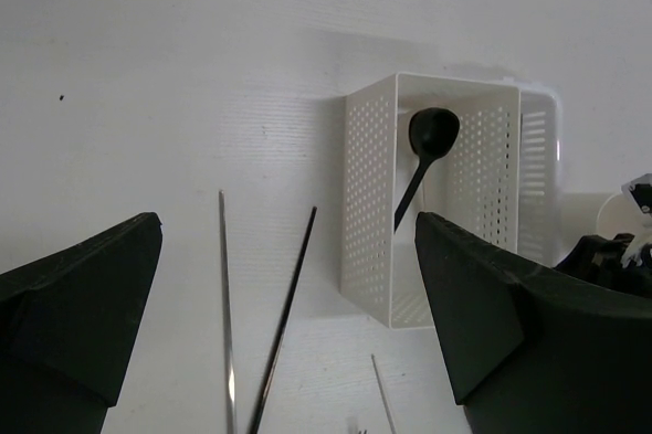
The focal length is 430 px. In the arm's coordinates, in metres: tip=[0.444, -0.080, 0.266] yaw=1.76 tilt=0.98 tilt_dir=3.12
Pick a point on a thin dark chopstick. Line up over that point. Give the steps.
Thin dark chopstick: at (265, 387)
Going straight down, the gripper lands at: (212, 210)
Error right in the image ≈ 0.051 m
Error up in the image ≈ -0.166 m
Image right, in the arm's axes = (cos(yaw), sin(yaw)) = (cos(1.76), sin(1.76)) = (-0.188, 0.982)
Image up, in the arm's axes = (-sin(yaw), cos(yaw)) = (-0.982, -0.188)
Move = error right × image right + error up × image up = 0.051 × (-0.188, 0.982) + (-0.166) × (-0.982, -0.188) = (0.153, 0.081) m
New position = tip + move = (0.444, -0.080) + (0.153, 0.081) = (0.597, 0.001) m
Distance to move = √(0.153² + 0.081²) = 0.173 m
Lined up before moving (within 0.02 m)? 0.173 ≥ 0.02, so no
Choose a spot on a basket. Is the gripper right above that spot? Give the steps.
Basket: at (495, 184)
Going straight down, the gripper lands at: (212, 210)
Error right in the image ≈ 0.243 m
Error up in the image ≈ 0.021 m
Image right, in the arm's axes = (cos(yaw), sin(yaw)) = (cos(1.76), sin(1.76)) = (-0.188, 0.982)
Image up, in the arm's axes = (-sin(yaw), cos(yaw)) = (-0.982, -0.188)
Move = error right × image right + error up × image up = 0.243 × (-0.188, 0.982) + 0.021 × (-0.982, -0.188) = (-0.066, 0.235) m
New position = tip + move = (0.444, -0.080) + (-0.066, 0.235) = (0.378, 0.155) m
Distance to move = √((-0.066)² + 0.235²) = 0.244 m
Lined up (within 0.02 m)? 0.244 ≥ 0.02, so no
